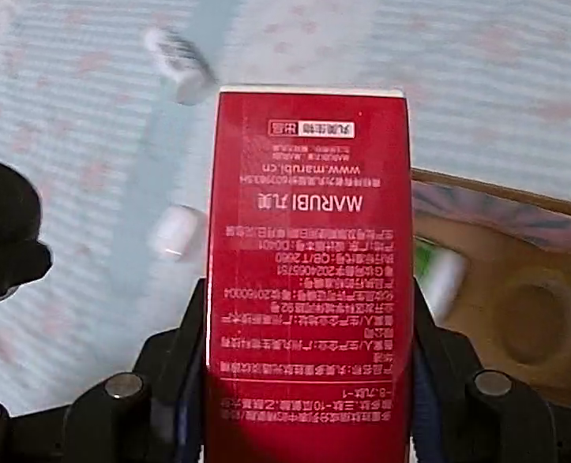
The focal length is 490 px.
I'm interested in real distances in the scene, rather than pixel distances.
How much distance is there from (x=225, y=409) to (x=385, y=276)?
0.131 feet

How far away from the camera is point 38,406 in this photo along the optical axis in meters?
0.512

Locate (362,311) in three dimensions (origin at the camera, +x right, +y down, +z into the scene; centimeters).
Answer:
(1.4, 1.5, 8.9)

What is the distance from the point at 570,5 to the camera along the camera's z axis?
0.445 metres

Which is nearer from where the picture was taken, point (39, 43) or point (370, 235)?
point (370, 235)

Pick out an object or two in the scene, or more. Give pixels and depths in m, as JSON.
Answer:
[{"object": "red Marubi box", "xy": [309, 310], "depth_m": 0.089}, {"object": "light blue checked spread", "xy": [501, 10], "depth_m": 0.468}]

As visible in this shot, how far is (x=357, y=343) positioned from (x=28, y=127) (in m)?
0.670

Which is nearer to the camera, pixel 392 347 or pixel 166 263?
pixel 392 347

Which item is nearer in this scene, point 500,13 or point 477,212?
point 477,212

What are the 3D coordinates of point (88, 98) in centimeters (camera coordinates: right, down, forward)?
(-26.4, -17.0, 59.6)

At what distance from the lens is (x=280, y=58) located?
53.2 centimetres

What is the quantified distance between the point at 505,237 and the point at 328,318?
1.250 ft

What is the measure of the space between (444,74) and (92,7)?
0.522 metres

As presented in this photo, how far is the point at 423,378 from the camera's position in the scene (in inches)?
3.39

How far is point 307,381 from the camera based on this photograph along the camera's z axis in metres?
0.088

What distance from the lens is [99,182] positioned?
1.835 ft

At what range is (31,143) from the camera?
1.989 ft

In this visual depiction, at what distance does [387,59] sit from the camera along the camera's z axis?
495 mm
